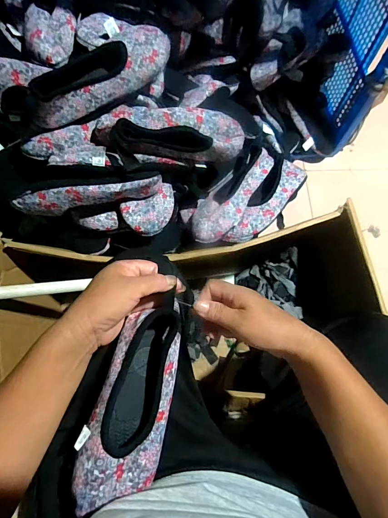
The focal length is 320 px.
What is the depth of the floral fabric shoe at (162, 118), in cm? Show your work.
Edge pixels: (97, 120), (244, 141)
Real size parallel to the image plane: about 26.4 cm
Size in pixels = sqrt((244 - 97)^2 + (141 - 120)^2) = 148 px
Depth = focal length * real size / size in pixels = 320 * 26.4 / 148 = 57.1 cm
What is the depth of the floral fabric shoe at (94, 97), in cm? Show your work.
Edge pixels: (0, 101), (170, 47)
Real size parallel to the image plane: about 29.7 cm
Size in pixels = sqrt((170 - 0)^2 + (101 - 47)^2) = 178 px
Depth = focal length * real size / size in pixels = 320 * 29.7 / 178 = 53.4 cm
